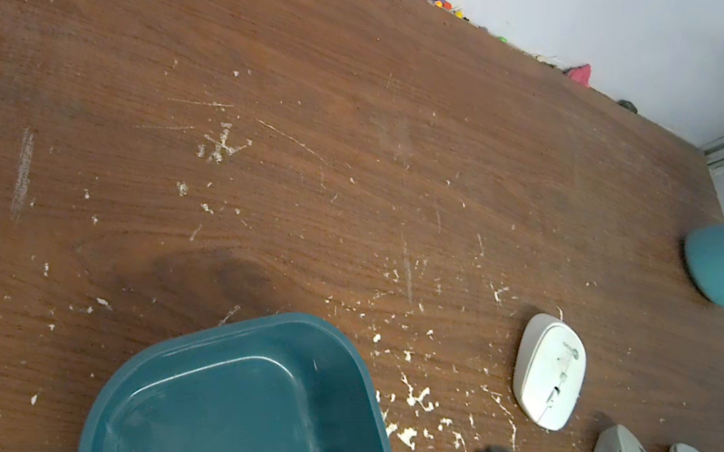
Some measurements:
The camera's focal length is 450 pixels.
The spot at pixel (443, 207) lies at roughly 46.2 centimeters from the camera.
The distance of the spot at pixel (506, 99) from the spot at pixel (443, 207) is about 19.8 centimeters.
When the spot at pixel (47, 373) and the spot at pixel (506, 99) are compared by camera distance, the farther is the spot at pixel (506, 99).
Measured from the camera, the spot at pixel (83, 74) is 28.7 centimeters away.
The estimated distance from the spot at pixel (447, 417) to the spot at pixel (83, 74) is 37.2 centimeters.
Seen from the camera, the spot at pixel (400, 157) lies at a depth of 45.0 centimeters.
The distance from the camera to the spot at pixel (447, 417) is 38.6 centimeters.
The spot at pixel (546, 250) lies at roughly 53.3 centimeters from the camera.
